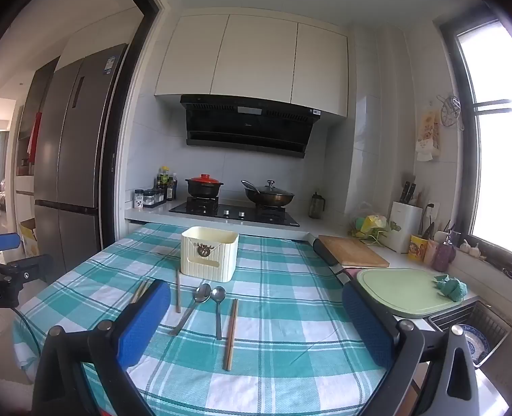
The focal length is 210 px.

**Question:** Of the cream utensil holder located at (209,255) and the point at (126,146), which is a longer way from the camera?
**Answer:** the point at (126,146)

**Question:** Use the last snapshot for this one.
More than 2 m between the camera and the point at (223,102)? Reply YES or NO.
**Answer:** NO

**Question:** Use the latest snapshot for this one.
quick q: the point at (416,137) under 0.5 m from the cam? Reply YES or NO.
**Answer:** NO

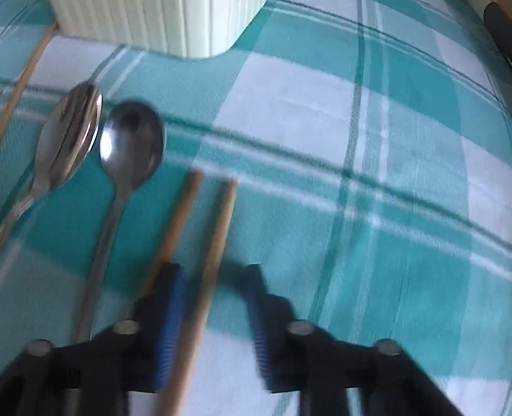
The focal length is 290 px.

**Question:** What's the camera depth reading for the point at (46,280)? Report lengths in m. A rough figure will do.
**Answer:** 0.11 m

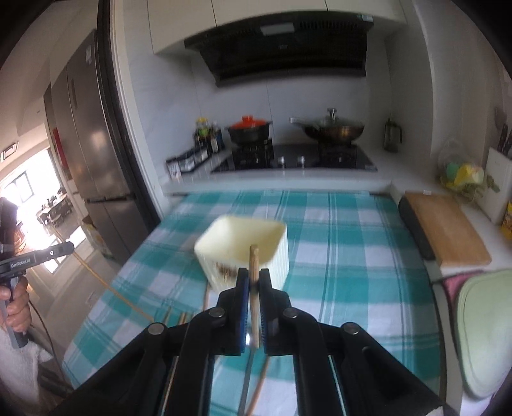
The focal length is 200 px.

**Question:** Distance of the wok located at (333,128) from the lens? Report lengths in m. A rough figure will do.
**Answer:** 0.72 m

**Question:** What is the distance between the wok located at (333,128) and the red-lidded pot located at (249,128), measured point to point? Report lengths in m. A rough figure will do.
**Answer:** 0.39 m

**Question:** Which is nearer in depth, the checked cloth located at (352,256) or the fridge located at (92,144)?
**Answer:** the checked cloth

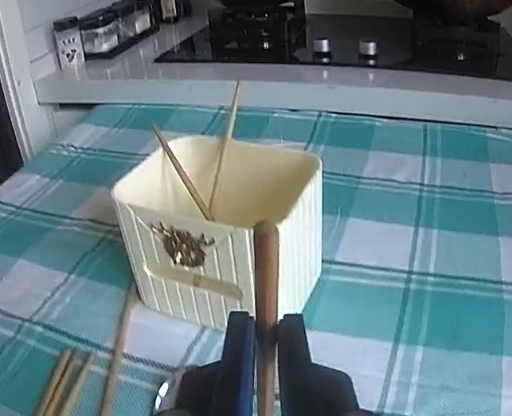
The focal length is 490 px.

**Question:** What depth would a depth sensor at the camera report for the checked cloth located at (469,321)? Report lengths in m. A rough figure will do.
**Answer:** 0.42 m

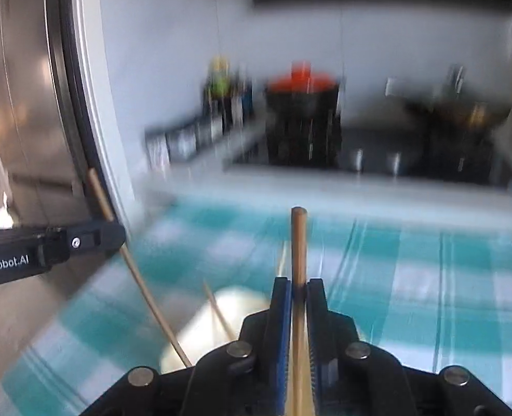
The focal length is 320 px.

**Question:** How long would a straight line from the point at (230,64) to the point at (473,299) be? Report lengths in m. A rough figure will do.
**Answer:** 1.14 m

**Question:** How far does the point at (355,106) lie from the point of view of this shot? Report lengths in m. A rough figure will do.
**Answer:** 1.06 m

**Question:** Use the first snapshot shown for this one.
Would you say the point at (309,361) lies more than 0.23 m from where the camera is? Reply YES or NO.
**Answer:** YES

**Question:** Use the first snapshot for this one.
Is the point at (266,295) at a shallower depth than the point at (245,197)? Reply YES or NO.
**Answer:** YES

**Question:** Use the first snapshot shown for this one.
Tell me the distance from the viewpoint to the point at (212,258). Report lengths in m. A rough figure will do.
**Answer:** 0.57 m

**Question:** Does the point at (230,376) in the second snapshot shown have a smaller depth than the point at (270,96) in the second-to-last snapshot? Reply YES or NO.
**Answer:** YES

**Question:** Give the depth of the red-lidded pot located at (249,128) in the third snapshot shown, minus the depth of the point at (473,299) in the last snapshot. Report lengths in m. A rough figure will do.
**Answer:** 0.48 m

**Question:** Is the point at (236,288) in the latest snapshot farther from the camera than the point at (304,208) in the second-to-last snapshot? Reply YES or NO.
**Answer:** YES

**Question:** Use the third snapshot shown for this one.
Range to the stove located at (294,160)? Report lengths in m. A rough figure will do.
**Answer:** 0.85 m

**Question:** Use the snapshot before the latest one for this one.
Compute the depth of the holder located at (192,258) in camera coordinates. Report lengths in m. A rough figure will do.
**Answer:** 0.39 m

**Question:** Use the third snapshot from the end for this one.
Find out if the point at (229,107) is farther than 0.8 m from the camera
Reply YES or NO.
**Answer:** YES

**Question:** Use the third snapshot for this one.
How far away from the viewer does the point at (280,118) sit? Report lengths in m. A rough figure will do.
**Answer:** 1.11 m

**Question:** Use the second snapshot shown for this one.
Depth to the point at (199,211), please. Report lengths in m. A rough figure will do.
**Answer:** 0.14 m

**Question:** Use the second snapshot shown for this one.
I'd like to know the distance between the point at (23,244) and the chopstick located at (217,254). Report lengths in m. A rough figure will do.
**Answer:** 0.10 m

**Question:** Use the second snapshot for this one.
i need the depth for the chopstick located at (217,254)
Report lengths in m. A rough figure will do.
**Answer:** 0.13 m

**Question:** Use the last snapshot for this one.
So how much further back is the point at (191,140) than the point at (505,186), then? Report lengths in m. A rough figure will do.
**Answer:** 0.36 m

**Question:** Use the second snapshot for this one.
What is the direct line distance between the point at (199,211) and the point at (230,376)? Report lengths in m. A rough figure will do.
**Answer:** 0.08 m

